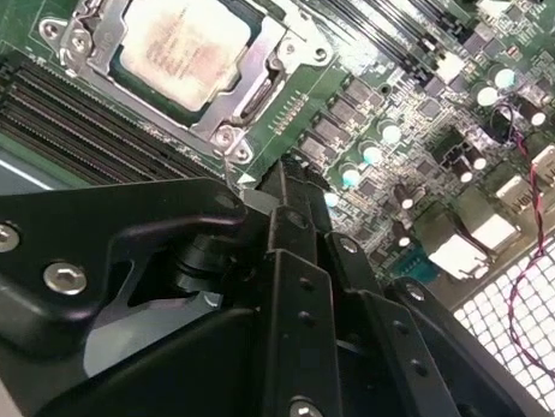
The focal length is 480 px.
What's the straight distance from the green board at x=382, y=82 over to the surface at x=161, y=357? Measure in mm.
Roughly 165 mm in a straight line.

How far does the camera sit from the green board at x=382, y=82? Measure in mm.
I'd estimate 203 mm.

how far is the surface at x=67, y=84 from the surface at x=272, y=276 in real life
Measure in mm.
They're about 155 mm apart.

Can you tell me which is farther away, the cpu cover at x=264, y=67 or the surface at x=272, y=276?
The cpu cover at x=264, y=67 is farther.

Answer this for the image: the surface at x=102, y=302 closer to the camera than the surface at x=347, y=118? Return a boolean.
true

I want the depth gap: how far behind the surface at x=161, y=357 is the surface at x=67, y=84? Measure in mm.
Roughly 130 mm.

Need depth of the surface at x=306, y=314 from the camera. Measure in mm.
I'd say 84 mm.

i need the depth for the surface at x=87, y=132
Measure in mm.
Depth: 209 mm.

